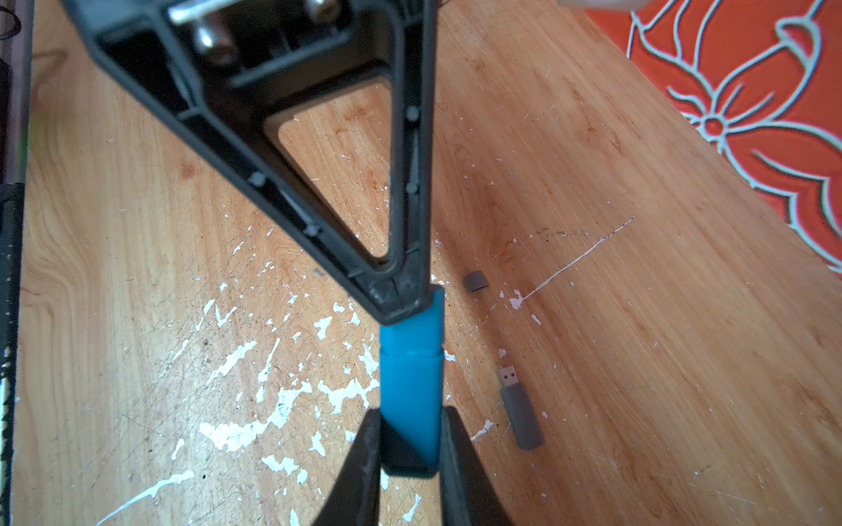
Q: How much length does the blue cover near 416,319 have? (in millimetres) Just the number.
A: 47
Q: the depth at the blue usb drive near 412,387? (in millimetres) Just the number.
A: 90
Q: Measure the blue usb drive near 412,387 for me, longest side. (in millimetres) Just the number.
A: 47
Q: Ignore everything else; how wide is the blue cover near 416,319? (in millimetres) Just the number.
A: 19
